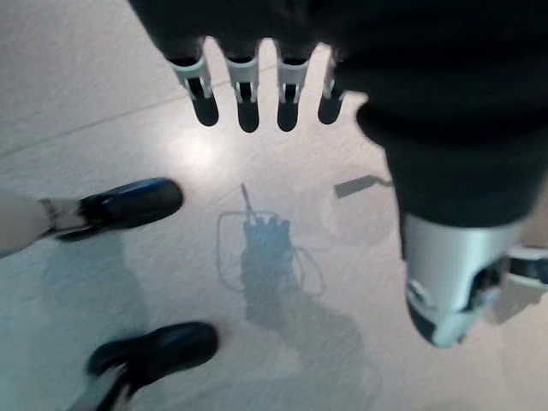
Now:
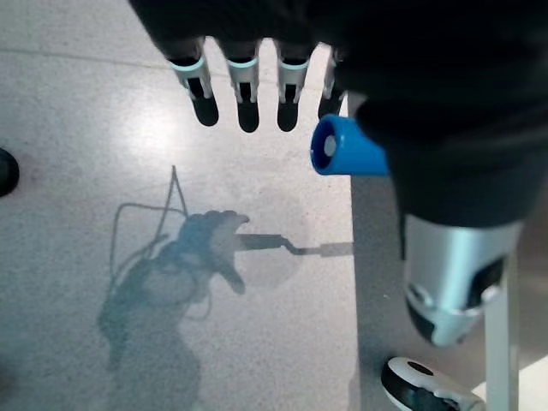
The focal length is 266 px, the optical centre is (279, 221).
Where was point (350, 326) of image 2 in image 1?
hidden
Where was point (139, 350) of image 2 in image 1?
[312, 301]
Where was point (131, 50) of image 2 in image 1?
[225, 91]
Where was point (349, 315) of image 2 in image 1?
hidden
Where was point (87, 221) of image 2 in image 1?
[247, 223]
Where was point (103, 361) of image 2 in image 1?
[292, 314]
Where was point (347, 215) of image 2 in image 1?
hidden
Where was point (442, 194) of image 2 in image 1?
on the gripper
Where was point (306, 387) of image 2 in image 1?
hidden
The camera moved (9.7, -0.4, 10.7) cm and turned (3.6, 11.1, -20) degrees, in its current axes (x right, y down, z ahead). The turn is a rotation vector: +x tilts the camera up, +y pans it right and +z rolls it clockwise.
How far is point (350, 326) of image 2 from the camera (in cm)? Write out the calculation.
In image 1: hidden, so can't triangulate
Depth ≈ 47.4 cm
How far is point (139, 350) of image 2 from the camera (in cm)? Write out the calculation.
In image 1: (312, 301)
Lens distortion: small
Corrected for the turn = (312, 301) rotated by (-3.6, -11.1, 20) degrees = (228, 317)
Shift in x = 228 − 139 = 89 px
Pixels from centre = 228 − 279 = -51 px
Depth = (focal length × move right − pixels from centre × move ahead) / shift = (266 × 9.7 − (-51) × 10.7) / 89 = (2580.2 − (-545.7)) / 89 = 3125.9 / 89 = 35.1 cm
